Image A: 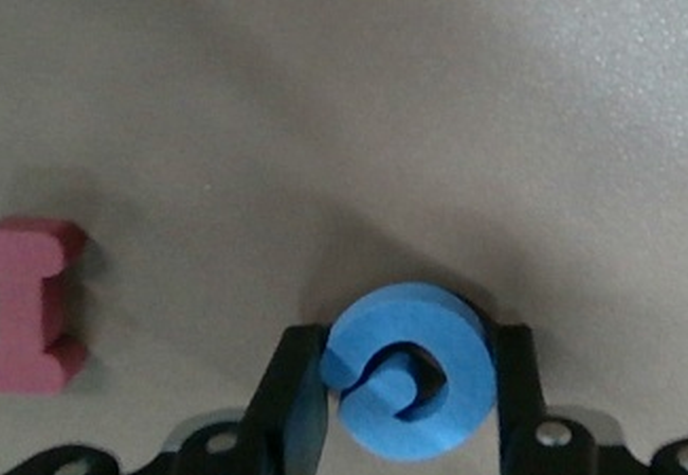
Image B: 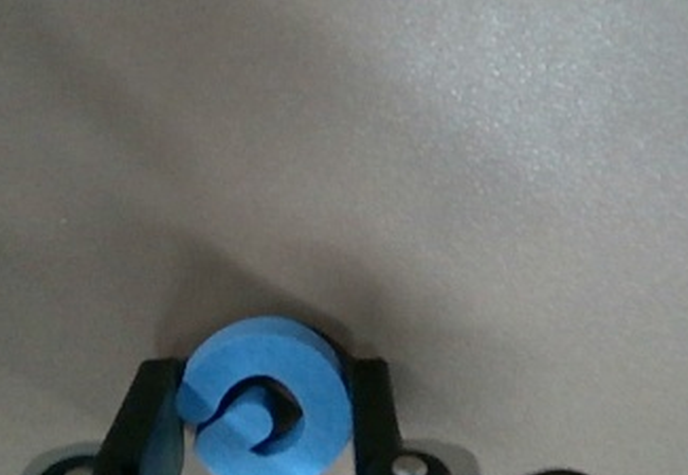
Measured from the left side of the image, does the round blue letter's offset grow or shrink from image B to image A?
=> grow
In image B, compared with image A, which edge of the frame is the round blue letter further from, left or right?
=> right
